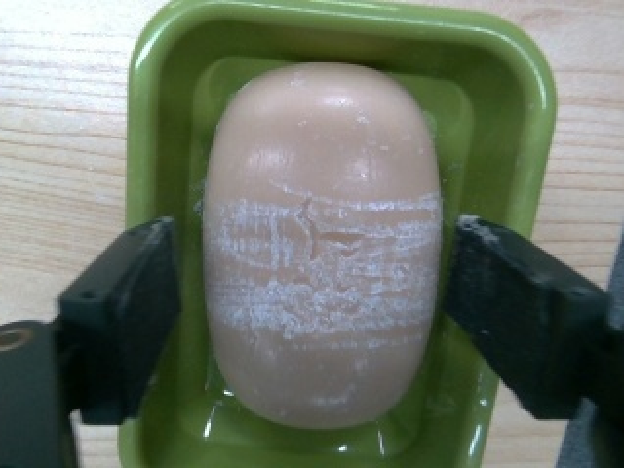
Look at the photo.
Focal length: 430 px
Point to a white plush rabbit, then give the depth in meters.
I can't find the white plush rabbit in this picture.

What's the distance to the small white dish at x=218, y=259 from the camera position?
No small white dish in view, so I can't say.

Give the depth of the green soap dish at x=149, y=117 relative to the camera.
roughly 0.089 m

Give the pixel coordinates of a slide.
I don't see any slide in this image.

